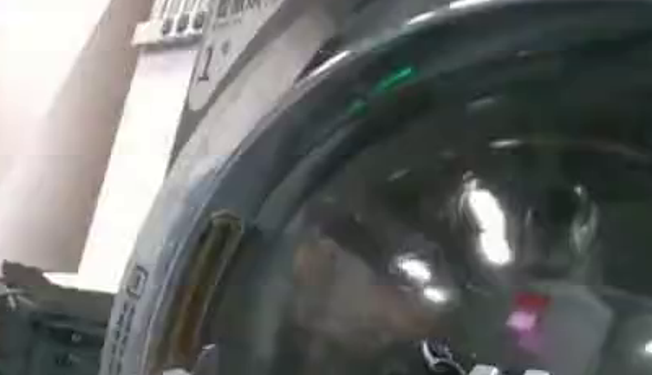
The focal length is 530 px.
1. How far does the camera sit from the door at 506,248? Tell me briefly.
I'd estimate 0.298 m.
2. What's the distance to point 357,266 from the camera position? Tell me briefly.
Roughly 0.329 m.
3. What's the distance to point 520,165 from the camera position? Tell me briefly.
I'd estimate 0.307 m.
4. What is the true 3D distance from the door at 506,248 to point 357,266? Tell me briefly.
Approximately 0.087 m.
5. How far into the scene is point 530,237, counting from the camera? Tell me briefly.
Close to 0.295 m.
